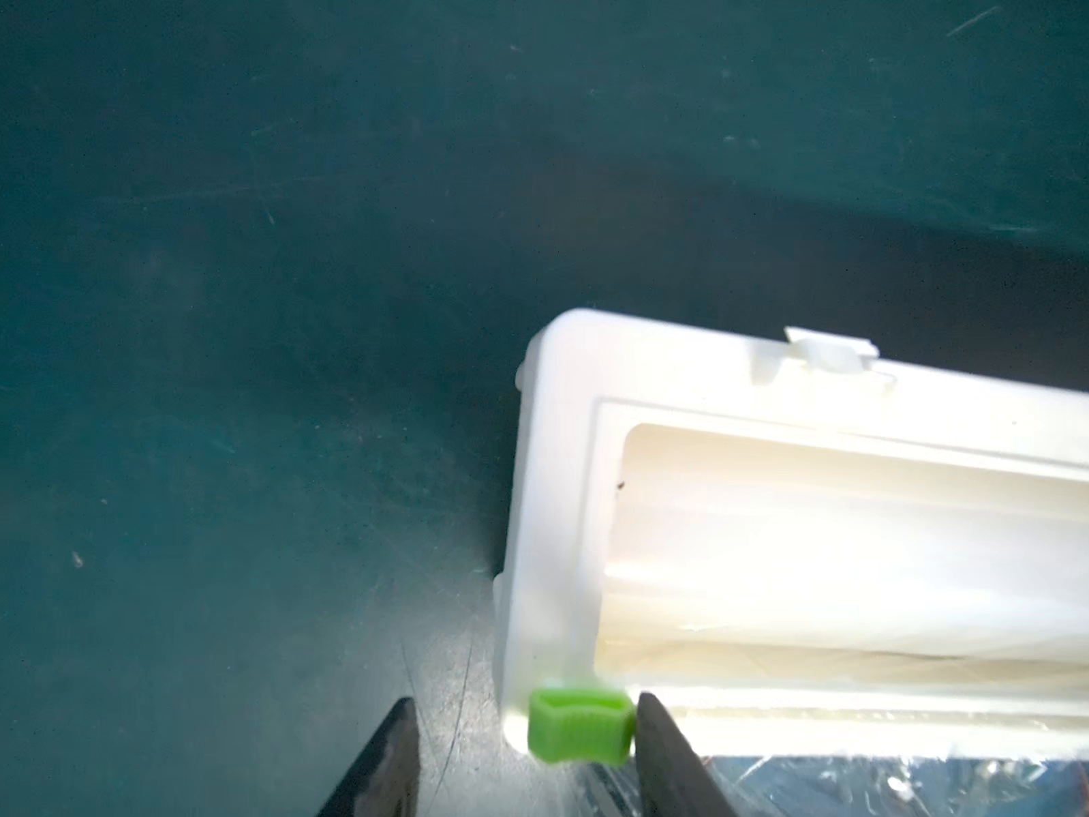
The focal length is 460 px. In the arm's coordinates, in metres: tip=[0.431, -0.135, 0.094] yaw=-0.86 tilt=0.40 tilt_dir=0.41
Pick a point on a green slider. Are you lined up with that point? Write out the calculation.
Green slider: pixel (580, 723)
Where the gripper would land: (523, 668)
Error right in the image ~ 0.010 m
Error up in the image ~ -0.006 m
Image right, in the arm's axes = (cos(yaw), sin(yaw)) = (cos(-0.86), sin(-0.86)) = (0.652, -0.758)
Image up, in the arm's axes = (-sin(yaw), cos(yaw)) = (0.758, 0.652)
Move = error right * image right + error up * image up = 0.010 * (0.652, -0.758) + (-0.006) * (0.758, 0.652) = (0.002, -0.011) m
Target = tip + move = (0.431, -0.135) + (0.002, -0.011) = (0.433, -0.146) m
Distance to move = sqrt(0.002**2 + (-0.011)**2) = 0.011 m
Lined up (within 0.02 m)? 0.011 < 0.02, so yes
